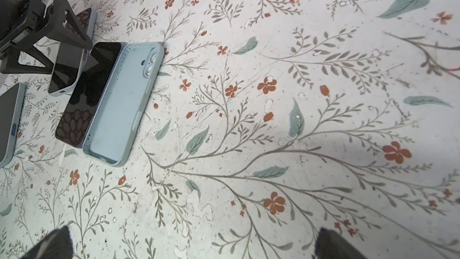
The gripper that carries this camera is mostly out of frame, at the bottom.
sideways offset the phone case at (x=115, y=123) vs gripper
[meters] A rough figure will do.
left 0.10 metres
What is the depth gap between the gripper fingertips and the phone case at (x=115, y=123), along the approach direction only, in meters? A rough figure will do.
0.21 metres
